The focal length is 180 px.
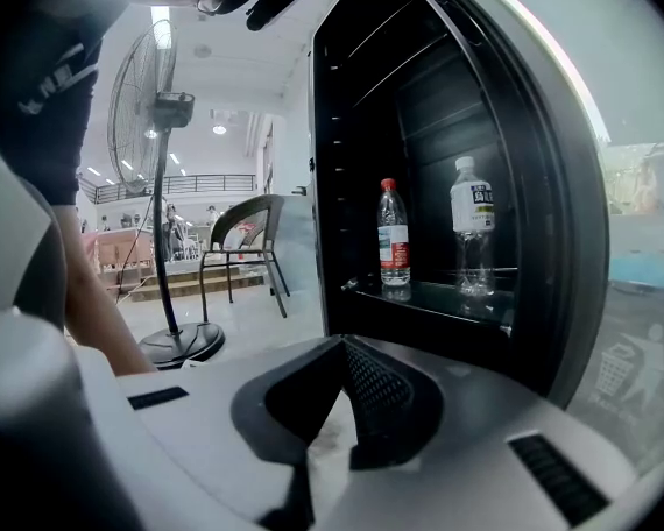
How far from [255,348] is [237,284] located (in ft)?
4.465

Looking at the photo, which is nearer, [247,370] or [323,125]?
[247,370]

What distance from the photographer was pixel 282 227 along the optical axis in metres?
1.435

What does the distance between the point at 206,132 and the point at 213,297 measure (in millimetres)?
7977

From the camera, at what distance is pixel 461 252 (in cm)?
23.5

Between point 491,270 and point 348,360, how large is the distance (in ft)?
0.872

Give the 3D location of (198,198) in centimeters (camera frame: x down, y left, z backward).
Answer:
(-277.6, 579.1, -631.4)

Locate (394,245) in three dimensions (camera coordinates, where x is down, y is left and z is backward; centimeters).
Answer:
(-4.1, -12.8, -34.6)

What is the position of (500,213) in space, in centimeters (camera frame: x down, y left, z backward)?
(-11.2, -37.8, -28.7)

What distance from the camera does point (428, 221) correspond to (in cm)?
45.9

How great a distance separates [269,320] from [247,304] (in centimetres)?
40.9

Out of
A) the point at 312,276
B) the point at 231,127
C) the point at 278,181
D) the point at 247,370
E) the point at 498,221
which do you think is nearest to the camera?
the point at 247,370

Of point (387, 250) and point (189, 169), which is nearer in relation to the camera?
point (387, 250)

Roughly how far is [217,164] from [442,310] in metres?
8.869

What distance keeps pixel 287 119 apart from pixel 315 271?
8.754ft

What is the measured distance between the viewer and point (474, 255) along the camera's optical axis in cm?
21.8

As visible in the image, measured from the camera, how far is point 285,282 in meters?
1.482

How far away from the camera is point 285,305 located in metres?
1.143

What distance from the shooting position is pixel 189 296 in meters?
1.523

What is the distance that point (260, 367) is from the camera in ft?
0.256

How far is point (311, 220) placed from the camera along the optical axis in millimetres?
1530

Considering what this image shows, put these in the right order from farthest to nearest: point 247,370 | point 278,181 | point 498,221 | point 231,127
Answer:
1. point 231,127
2. point 278,181
3. point 498,221
4. point 247,370

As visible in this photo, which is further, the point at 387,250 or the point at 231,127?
the point at 231,127
